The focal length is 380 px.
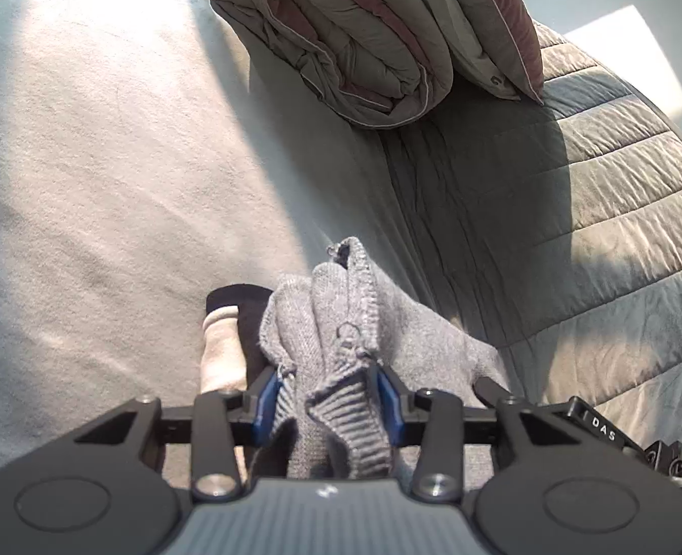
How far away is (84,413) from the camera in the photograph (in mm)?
133

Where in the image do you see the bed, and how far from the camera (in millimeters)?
(79, 192), 176 millimeters

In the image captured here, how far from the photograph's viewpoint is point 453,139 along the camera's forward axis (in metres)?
0.74

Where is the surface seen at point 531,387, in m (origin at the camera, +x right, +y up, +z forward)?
(0.276, -0.156, 0.481)

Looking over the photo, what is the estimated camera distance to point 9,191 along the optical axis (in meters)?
0.14

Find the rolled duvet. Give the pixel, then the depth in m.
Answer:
(342, 30), 0.580 m

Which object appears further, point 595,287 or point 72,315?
point 595,287

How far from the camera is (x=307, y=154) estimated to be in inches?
18.16

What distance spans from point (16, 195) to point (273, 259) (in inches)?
7.81

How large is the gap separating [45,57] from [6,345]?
213mm

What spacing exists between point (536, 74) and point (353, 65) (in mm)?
408

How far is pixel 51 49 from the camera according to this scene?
183 mm

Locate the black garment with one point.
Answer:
[243,306]

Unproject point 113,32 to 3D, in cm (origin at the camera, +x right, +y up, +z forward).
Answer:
(-20.7, 22.9, 25.0)

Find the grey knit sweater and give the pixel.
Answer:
(332, 313)

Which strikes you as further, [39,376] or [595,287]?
[595,287]

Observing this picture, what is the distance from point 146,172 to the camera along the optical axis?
0.23m

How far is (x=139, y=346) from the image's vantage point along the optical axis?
0.573 feet

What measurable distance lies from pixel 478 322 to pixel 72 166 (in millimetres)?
533

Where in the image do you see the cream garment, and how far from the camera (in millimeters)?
(223, 354), 192 millimeters

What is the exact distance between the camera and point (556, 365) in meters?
0.47

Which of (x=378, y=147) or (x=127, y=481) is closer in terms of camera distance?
(x=127, y=481)
